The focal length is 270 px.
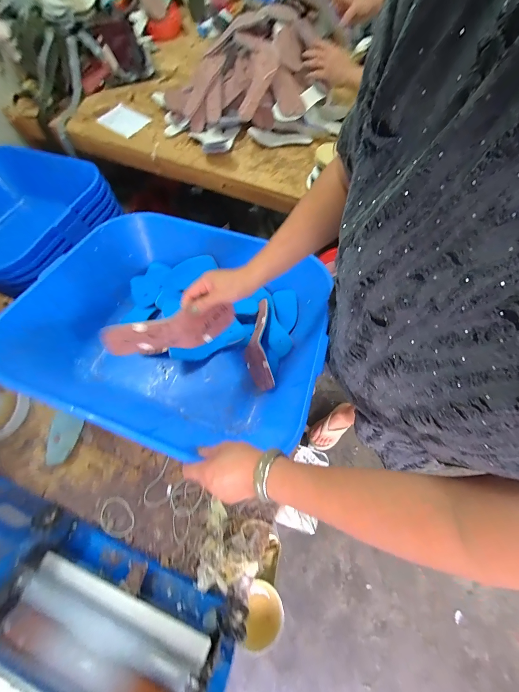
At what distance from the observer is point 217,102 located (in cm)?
95.4

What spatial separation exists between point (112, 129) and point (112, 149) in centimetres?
8.6

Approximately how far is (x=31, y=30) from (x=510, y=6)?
1.595 metres

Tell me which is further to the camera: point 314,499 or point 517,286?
point 314,499

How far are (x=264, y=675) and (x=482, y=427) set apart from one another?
1.357 meters

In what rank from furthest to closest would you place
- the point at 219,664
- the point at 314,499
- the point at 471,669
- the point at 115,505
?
the point at 471,669 → the point at 115,505 → the point at 219,664 → the point at 314,499

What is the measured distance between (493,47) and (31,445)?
86.3 centimetres

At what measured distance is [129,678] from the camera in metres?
0.377

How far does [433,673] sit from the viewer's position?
967 mm

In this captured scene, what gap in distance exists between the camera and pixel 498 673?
960 mm

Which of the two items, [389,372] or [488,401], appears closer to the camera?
[488,401]

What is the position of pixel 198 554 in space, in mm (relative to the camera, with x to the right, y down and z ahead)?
(-116, 398, 516)

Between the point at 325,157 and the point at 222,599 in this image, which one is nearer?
the point at 222,599

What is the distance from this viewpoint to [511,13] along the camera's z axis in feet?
0.399

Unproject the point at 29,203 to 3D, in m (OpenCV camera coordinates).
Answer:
(-0.920, -0.572, 1.086)

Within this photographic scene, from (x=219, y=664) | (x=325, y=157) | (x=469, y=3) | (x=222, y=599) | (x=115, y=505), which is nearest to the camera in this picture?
(x=469, y=3)

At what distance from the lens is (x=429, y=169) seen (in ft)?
0.548

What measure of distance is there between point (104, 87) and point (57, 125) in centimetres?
24.3

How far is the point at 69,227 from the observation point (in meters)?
0.845

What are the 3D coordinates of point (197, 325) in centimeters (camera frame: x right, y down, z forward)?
(-11.1, -3.6, 48.5)

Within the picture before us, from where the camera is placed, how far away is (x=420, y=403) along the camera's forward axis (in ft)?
0.763

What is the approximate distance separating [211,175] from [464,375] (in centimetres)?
102.2

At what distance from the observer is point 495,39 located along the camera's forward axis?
129 millimetres
